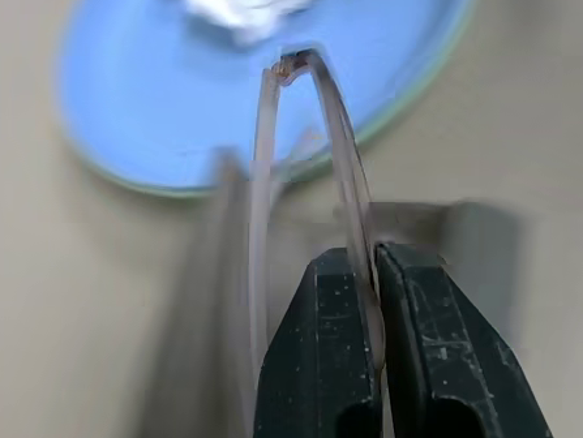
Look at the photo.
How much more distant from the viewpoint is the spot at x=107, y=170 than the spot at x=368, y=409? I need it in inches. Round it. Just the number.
6
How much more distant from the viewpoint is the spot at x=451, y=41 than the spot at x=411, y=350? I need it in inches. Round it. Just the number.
5
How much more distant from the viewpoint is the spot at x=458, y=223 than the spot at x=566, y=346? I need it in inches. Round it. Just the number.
1
